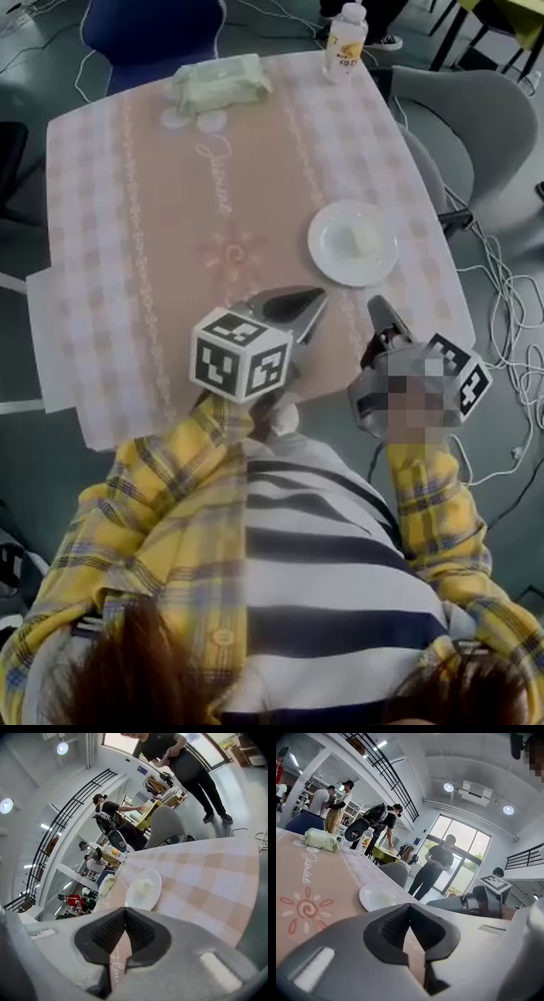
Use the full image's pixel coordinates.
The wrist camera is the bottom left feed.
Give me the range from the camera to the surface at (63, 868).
It's roughly 2.26 m from the lens.
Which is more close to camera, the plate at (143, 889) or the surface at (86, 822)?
The plate at (143, 889), it seems.
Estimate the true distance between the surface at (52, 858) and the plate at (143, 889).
~3.48 m
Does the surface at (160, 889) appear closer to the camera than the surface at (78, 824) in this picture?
Yes.
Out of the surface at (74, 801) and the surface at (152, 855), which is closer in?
The surface at (152, 855), it seems.
